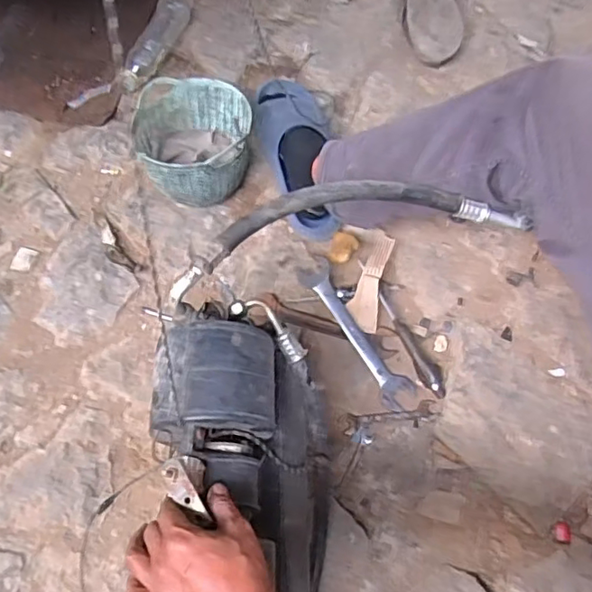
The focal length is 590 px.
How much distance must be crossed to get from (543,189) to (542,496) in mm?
443

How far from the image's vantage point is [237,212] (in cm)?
99.9

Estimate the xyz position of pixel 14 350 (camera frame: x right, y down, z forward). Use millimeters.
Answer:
(-425, 83, 890)

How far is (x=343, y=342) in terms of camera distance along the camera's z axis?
889mm

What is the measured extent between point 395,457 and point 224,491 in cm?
36.1

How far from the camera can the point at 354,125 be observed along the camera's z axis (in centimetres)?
104.5

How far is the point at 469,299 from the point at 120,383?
0.55 m

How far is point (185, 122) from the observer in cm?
100.0

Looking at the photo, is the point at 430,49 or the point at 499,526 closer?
the point at 499,526

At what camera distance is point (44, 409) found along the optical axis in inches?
33.86

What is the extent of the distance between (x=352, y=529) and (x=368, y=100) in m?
0.72

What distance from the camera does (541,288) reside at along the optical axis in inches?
36.05

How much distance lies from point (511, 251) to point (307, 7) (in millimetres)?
619

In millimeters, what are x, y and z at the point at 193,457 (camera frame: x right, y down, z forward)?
(-95, 150, 544)

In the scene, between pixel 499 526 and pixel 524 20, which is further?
pixel 524 20

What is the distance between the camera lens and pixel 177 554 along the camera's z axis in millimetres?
461

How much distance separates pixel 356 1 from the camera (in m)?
1.15

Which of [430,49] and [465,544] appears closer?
[465,544]

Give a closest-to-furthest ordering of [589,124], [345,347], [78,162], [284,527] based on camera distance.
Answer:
[589,124] → [284,527] → [345,347] → [78,162]

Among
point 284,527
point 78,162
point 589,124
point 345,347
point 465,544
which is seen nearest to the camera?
point 589,124

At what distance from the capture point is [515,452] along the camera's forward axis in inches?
31.70

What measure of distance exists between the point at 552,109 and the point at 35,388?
76.8 cm

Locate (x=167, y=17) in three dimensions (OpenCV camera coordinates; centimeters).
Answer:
(-24.4, -52.8, 111.5)
